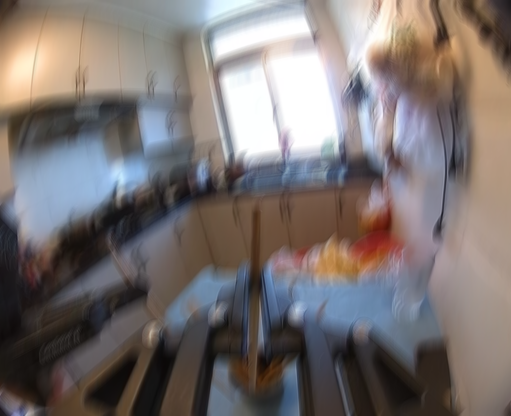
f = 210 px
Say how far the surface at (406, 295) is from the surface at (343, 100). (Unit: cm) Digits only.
169.4
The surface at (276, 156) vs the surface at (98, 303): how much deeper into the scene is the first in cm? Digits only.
193.7
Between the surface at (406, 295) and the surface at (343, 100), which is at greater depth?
surface at (343, 100)
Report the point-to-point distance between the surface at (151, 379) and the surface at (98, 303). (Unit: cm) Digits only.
10.9
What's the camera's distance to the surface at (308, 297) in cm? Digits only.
49.6
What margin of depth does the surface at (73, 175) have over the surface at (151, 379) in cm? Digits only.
103.4
